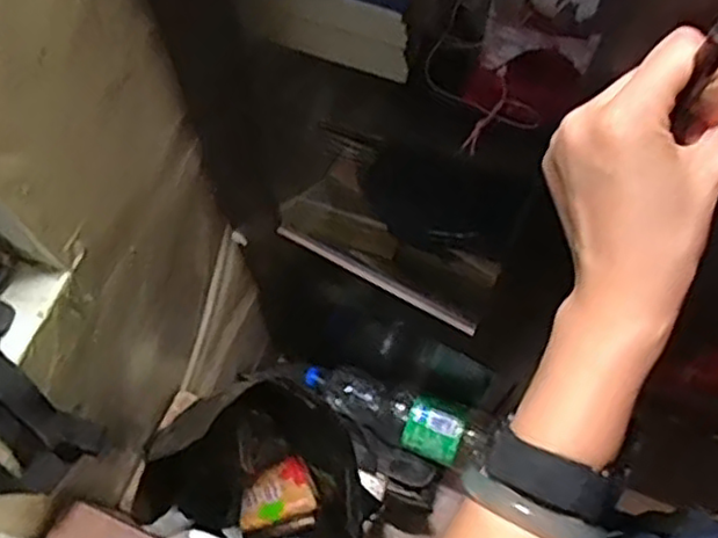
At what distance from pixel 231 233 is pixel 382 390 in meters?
0.503

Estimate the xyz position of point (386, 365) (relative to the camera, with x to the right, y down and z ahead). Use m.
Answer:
(0.045, 0.153, 1.241)

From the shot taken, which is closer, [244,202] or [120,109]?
[120,109]

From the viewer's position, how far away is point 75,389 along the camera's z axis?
72.1 centimetres

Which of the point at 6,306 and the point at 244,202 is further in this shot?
the point at 244,202

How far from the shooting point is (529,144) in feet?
2.059

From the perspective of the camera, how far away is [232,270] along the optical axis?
0.990 meters

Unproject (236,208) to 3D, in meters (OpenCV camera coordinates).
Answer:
(-0.140, -0.070, 0.870)

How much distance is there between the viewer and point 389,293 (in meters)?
0.831

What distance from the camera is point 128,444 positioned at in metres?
0.955

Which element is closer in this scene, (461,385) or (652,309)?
(652,309)

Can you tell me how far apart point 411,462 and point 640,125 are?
98.4cm

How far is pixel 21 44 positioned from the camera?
1.589 ft

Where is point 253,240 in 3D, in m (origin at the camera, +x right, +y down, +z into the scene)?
(-0.127, -0.035, 0.925)

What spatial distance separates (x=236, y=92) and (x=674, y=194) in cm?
42.1

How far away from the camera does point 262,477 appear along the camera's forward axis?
89.1cm

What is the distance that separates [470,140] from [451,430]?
0.676 metres

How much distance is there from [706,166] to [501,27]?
61.4cm

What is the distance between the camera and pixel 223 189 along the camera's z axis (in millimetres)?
843

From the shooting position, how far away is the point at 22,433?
2.095 feet

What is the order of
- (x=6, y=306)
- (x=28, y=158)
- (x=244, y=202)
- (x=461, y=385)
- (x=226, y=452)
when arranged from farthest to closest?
(x=461, y=385) → (x=244, y=202) → (x=226, y=452) → (x=6, y=306) → (x=28, y=158)

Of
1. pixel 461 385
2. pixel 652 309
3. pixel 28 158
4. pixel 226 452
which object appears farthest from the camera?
pixel 461 385

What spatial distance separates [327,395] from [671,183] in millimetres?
976
